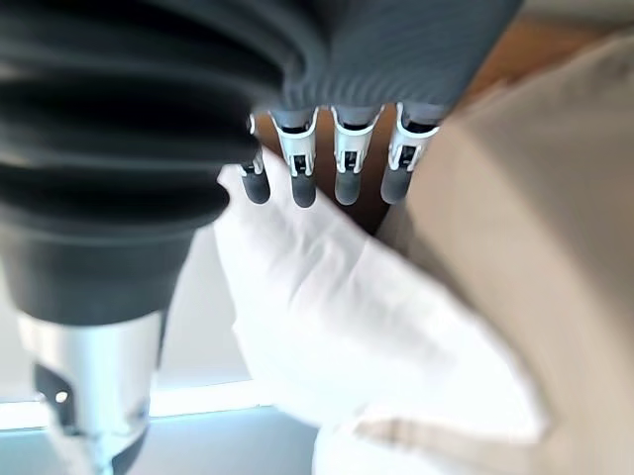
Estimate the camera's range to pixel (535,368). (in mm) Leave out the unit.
293
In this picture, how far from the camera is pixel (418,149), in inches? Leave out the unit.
5.0
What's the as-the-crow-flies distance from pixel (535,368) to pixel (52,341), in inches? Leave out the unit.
14.3
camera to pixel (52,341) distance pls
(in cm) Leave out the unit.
7.0
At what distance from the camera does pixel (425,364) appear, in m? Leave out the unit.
0.385
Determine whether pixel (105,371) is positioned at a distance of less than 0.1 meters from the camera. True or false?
true
